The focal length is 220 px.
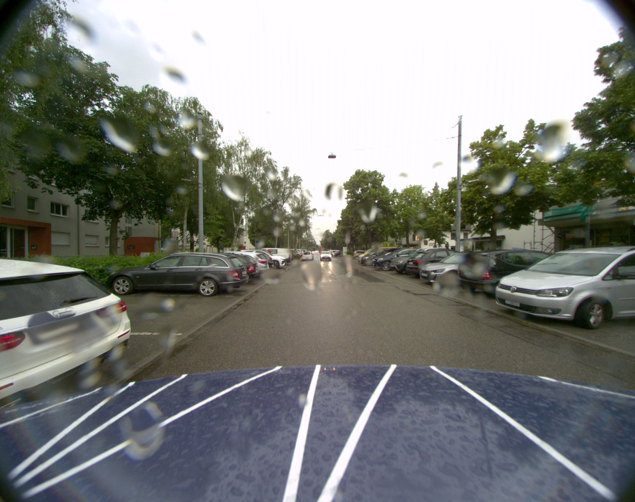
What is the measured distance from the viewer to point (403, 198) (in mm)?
34631

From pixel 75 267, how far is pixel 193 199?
13509 millimetres

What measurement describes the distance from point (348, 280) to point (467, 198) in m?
11.8

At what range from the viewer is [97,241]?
25.2 metres

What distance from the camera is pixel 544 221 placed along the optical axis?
19.7 m

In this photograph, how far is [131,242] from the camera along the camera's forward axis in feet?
99.6

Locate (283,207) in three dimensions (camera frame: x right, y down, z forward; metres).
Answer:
(-6.20, -8.05, 39.59)

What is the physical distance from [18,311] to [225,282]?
543 cm

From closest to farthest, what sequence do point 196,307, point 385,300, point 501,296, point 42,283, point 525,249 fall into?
point 42,283 → point 501,296 → point 196,307 → point 385,300 → point 525,249

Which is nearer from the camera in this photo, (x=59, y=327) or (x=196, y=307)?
(x=59, y=327)

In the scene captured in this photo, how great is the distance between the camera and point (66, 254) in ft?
69.3

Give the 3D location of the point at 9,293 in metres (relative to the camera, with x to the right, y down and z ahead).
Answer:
(-2.86, 0.37, 2.06)

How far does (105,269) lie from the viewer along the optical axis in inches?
319

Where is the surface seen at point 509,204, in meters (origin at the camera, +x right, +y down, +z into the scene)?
(12.96, -3.30, 15.11)

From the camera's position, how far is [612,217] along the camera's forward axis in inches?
567

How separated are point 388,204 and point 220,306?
28.7 metres

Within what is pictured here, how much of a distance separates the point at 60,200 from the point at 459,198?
34061 millimetres

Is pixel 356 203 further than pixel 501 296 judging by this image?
Yes

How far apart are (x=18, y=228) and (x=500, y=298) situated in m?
25.9

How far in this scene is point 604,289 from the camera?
14.6 ft

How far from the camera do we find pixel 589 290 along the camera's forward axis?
14.5 ft

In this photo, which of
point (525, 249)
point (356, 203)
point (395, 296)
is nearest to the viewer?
point (395, 296)
